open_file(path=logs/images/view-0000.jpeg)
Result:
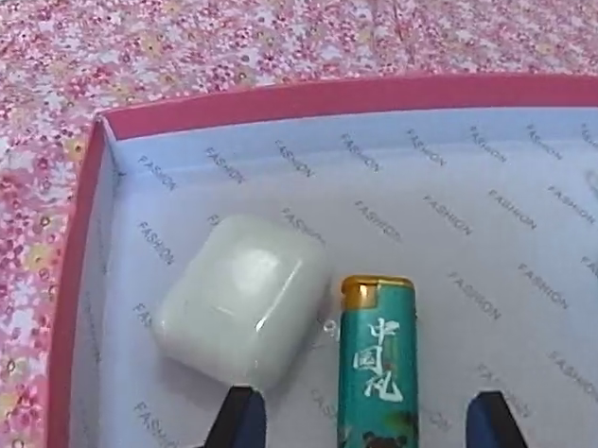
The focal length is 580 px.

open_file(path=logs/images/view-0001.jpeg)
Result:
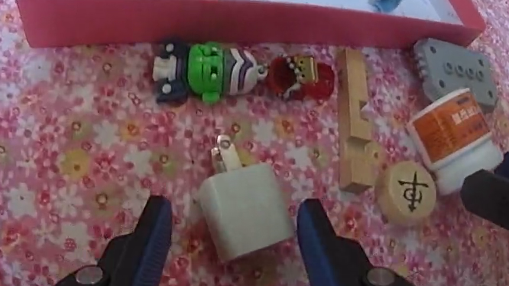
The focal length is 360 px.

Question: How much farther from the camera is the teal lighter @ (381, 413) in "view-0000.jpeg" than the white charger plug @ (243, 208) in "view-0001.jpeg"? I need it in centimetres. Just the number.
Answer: 4.3

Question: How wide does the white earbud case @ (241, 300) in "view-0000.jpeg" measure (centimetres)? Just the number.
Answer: 4.2

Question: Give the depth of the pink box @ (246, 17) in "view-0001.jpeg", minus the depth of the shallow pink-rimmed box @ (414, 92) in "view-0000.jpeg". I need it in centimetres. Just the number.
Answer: -6.0

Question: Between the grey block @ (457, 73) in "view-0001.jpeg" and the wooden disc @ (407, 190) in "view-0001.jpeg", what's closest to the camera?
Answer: wooden disc

